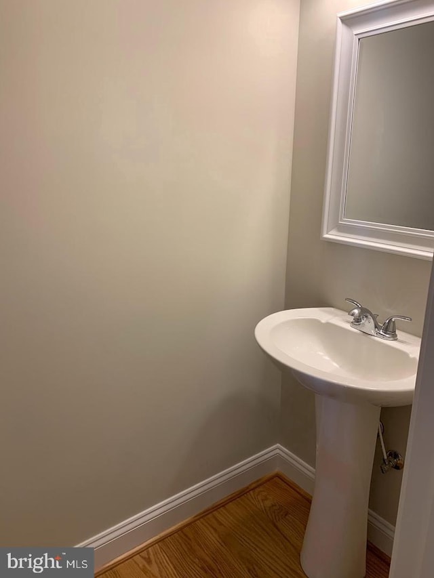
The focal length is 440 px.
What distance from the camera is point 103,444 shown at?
4.96ft

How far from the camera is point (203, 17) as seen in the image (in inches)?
54.4

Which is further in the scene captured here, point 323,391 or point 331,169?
point 331,169

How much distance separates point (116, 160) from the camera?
132cm

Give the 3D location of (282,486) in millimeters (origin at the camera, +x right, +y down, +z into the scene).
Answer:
(294, 887, 1984)

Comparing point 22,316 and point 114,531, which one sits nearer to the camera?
point 22,316

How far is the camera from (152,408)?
1603mm

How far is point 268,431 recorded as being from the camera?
6.59 feet

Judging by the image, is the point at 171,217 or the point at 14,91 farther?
the point at 171,217

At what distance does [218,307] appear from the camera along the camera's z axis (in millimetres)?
1679

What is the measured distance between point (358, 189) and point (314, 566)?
1.32m

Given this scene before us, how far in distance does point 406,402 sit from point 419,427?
63 centimetres

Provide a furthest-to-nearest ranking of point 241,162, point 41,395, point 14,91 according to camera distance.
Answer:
point 241,162 > point 41,395 > point 14,91

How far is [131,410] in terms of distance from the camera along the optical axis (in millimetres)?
1555

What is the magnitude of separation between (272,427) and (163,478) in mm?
569

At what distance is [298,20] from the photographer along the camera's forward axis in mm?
1598

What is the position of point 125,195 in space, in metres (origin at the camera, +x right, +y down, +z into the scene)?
(-0.28, -0.29, 1.36)

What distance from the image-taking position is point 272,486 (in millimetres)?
1980

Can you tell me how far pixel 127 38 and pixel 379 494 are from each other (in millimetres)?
1747

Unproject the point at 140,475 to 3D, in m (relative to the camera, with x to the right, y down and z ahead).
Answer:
(-0.28, 0.69, 1.63)

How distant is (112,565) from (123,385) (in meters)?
0.67

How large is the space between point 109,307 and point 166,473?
731 mm

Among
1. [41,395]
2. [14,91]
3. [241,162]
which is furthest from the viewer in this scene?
[241,162]
